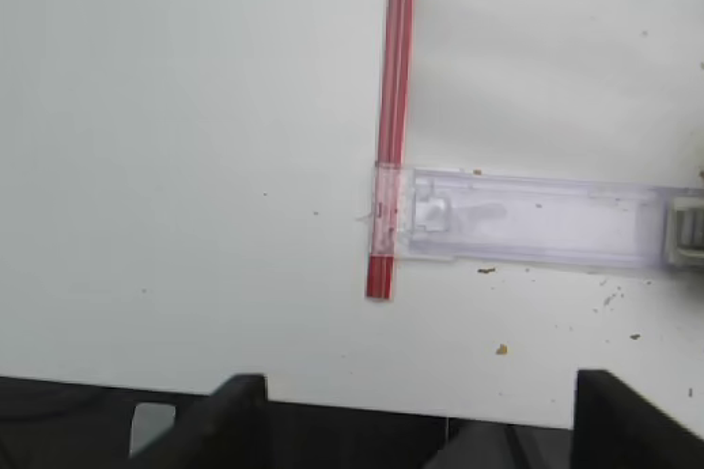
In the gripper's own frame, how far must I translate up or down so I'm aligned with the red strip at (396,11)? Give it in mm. 67 mm up
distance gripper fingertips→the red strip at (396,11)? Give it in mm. 201 mm
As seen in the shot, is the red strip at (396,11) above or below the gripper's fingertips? above
